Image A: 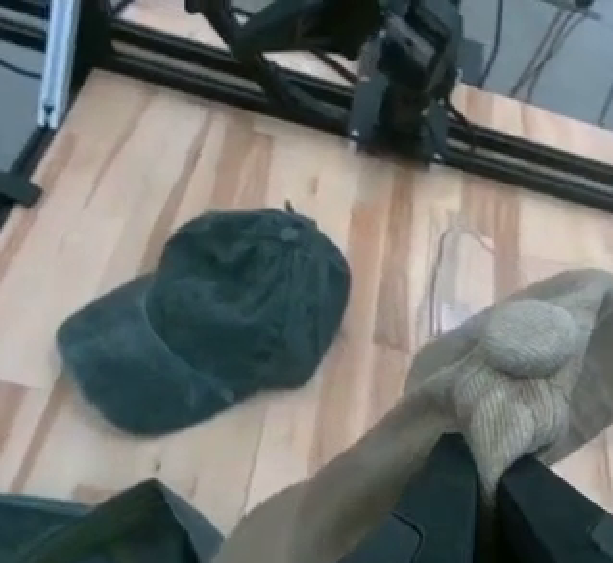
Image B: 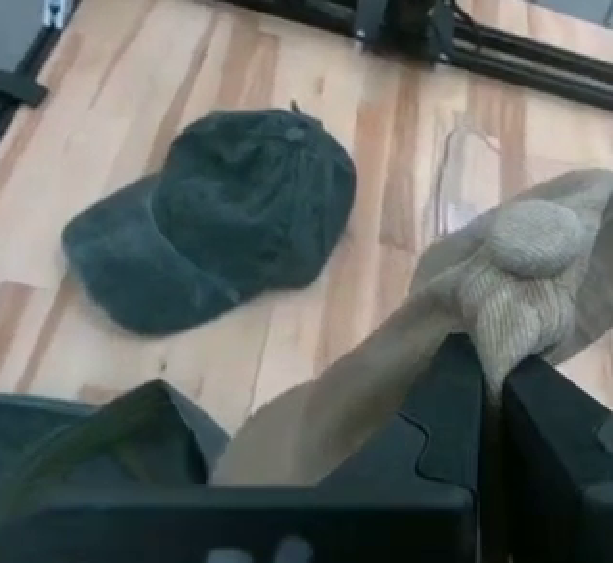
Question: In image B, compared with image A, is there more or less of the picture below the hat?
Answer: more

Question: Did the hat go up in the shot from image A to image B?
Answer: yes

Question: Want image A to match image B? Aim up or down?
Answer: down

